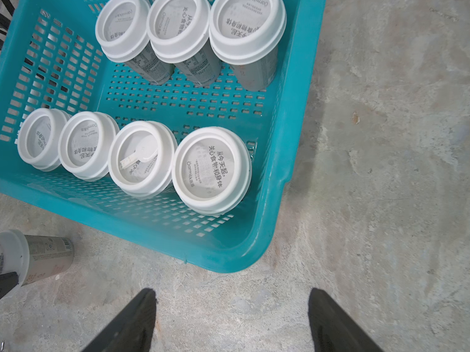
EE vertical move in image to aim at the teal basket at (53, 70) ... up
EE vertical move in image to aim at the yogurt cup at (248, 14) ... up
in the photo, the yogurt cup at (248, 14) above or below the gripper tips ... above
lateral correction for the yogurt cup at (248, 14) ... right
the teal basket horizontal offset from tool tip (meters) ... left 0.25
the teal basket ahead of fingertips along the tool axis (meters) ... 0.26
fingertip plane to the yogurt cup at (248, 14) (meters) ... 0.18
